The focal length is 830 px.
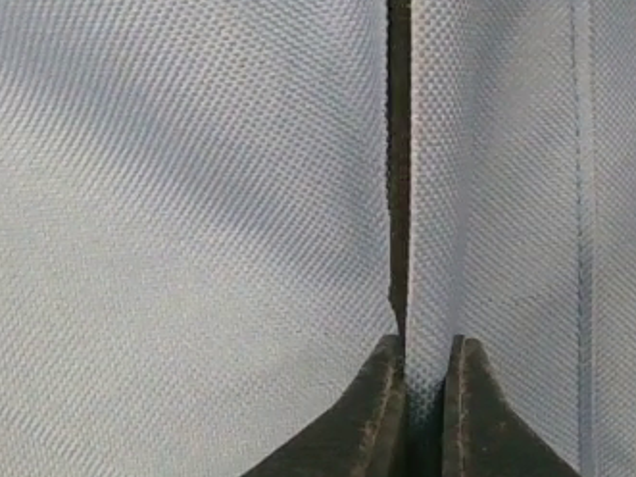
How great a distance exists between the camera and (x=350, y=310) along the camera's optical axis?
16.7 centimetres

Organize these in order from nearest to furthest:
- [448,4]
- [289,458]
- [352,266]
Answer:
[289,458] < [448,4] < [352,266]

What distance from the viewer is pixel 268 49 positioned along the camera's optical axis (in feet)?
0.530

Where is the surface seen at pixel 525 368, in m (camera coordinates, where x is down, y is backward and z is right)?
(0.025, -0.153, 0.039)

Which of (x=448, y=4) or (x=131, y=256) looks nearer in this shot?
(x=448, y=4)

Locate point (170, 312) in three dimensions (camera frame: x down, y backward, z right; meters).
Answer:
(0.015, -0.173, -0.028)

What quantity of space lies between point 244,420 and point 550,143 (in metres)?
0.082

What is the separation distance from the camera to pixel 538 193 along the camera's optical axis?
0.508 feet

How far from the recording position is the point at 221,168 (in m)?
0.165

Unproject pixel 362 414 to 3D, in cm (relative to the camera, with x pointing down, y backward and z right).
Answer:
(2.2, -10.4, 0.6)

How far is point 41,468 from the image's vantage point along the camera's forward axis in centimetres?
18.0

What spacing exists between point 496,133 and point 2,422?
11.5 cm

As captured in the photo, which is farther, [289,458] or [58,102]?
[58,102]

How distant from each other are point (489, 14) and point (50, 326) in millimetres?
106

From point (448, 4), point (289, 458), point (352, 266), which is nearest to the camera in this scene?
point (289, 458)

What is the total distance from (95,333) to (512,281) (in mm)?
84

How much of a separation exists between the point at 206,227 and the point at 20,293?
0.040 m

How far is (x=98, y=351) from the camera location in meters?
0.176

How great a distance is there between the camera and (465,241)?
15.0 cm

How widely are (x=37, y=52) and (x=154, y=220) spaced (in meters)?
0.038

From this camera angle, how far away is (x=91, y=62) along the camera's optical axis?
16.7 cm

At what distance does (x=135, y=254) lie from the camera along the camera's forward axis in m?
0.173

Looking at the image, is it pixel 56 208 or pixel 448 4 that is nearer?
pixel 448 4
